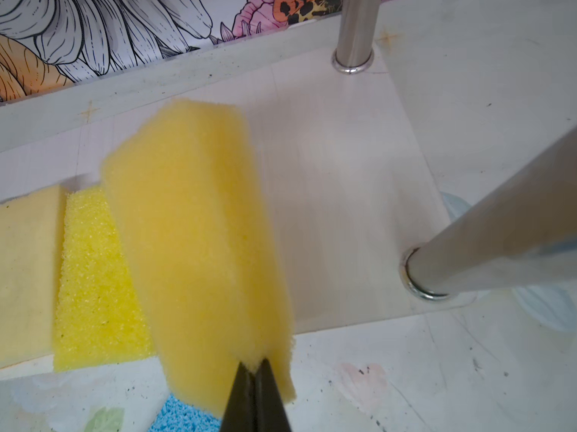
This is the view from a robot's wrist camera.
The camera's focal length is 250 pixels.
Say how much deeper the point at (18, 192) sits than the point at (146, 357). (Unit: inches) 2.6
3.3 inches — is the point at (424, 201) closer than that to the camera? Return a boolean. false
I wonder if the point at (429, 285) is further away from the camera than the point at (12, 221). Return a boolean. false
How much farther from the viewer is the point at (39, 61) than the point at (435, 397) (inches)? 5.1
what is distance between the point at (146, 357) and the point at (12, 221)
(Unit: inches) 6.1
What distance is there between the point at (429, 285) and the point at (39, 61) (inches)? 20.7
